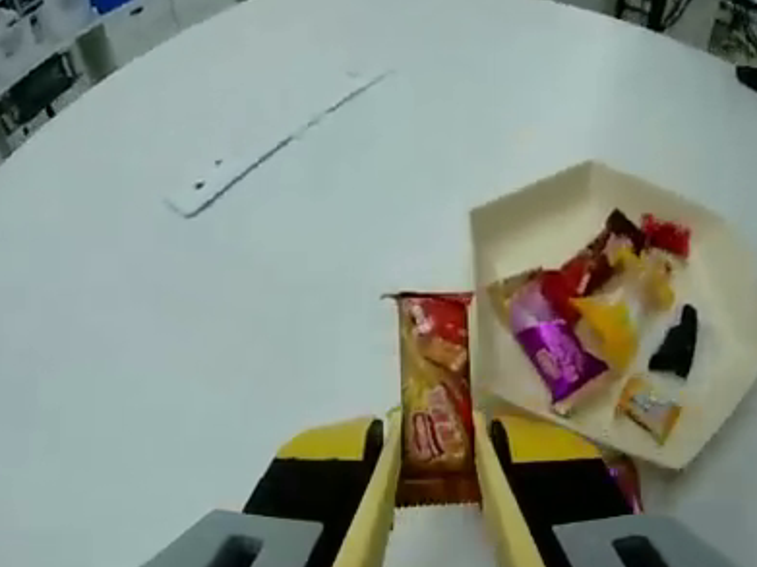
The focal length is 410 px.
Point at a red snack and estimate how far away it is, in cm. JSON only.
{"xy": [436, 397], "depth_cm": 13.6}
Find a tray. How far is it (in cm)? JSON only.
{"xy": [750, 295], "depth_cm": 21.4}
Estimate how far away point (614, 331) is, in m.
0.210
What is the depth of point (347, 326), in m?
0.248
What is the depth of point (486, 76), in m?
0.453
